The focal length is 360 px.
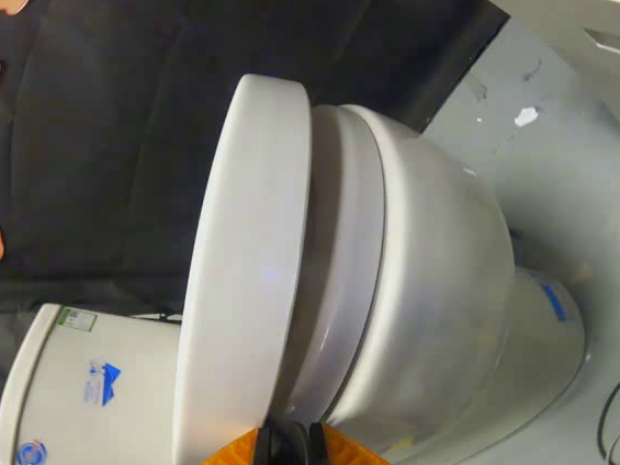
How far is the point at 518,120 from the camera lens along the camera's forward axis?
0.562 metres

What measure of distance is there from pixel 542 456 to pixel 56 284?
164.2cm

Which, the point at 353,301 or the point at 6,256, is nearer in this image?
the point at 353,301

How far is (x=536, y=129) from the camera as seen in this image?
0.518 metres

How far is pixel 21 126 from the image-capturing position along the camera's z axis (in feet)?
2.539

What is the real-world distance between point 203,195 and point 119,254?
0.447m

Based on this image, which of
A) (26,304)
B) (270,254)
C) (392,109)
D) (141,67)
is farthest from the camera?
(26,304)

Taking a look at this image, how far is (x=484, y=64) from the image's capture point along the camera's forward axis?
2.237 ft

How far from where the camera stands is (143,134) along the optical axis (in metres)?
0.910

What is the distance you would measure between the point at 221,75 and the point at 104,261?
892mm

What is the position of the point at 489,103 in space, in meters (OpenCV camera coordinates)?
(0.377, -0.329, 0.651)

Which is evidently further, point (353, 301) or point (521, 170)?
point (521, 170)

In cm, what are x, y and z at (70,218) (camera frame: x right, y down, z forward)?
(-81.2, -8.9, 104.3)

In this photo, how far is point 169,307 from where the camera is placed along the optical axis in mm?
1353

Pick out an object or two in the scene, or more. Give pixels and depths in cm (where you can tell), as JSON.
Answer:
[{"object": "tank", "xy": [90, 396], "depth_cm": 44.5}, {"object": "grey floor", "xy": [617, 211]}, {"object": "seat", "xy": [342, 264], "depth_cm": 13.1}, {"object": "bowl", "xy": [441, 286], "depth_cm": 13.5}]

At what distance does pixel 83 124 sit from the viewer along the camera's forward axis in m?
0.839

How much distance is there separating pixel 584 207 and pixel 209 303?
0.522 metres

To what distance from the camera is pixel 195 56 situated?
0.785m
